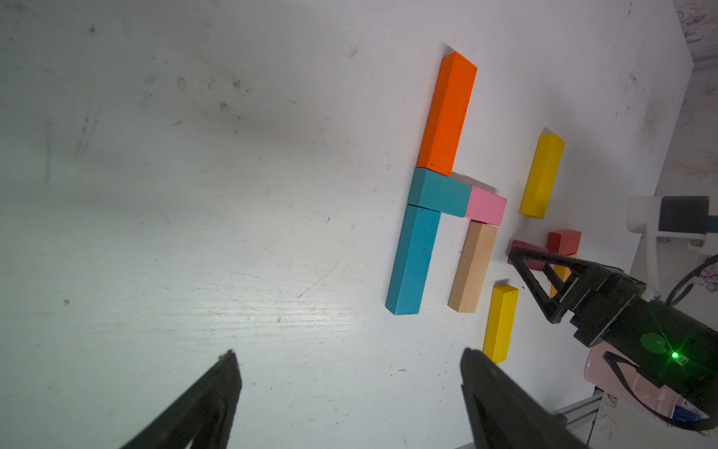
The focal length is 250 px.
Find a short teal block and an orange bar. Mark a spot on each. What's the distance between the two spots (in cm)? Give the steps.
Short teal block: pixel (420, 226), depth ≈ 21.4 cm
Orange bar: pixel (457, 72), depth ≈ 20.4 cm
Gap across the image ≈ 12.1 cm
Depth gap = 21.4 − 20.4 = 1.0 cm
Total distance = √(gap across the image² + depth gap²) = √(12.1² + 1.0²) = 12.1 cm
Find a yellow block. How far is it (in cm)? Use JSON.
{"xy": [549, 150], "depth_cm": 29.0}
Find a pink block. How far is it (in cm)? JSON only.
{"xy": [487, 204], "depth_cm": 25.0}
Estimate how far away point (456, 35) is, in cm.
21.1
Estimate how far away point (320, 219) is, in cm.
18.3
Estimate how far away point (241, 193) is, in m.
0.156
